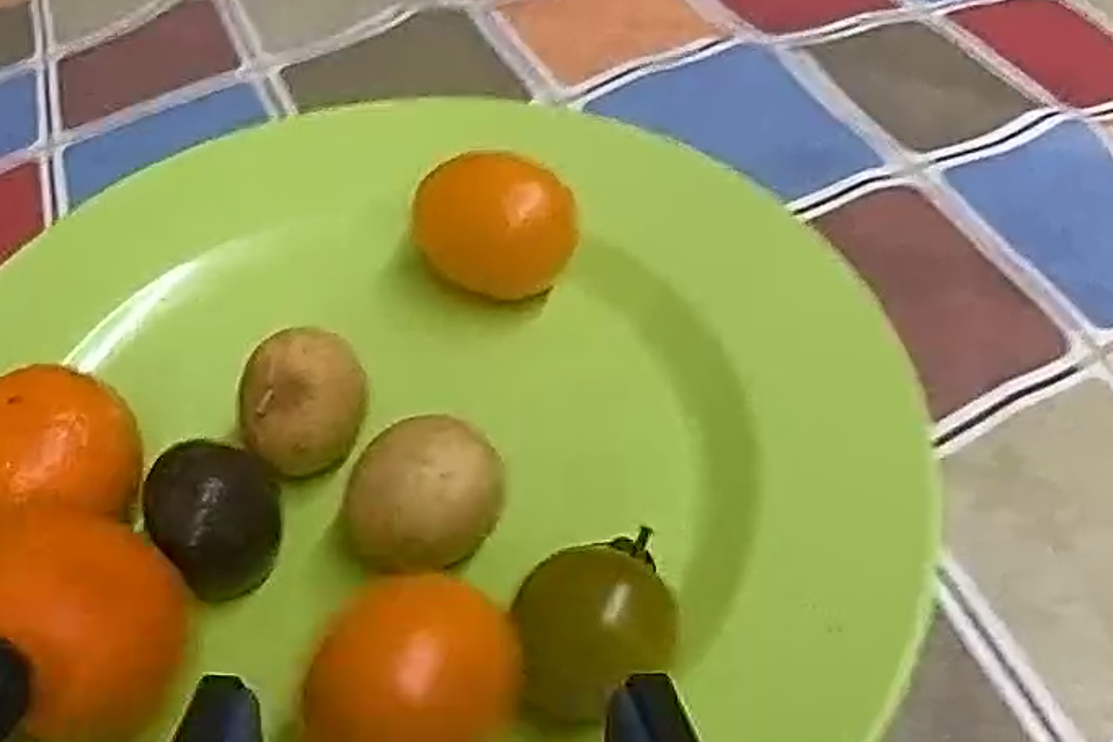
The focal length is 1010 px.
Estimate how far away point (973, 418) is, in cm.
19.4
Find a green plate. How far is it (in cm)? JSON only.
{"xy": [712, 385], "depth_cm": 19.6}
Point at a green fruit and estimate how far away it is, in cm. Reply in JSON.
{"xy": [594, 613], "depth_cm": 14.8}
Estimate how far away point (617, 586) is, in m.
0.149
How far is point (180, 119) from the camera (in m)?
0.308
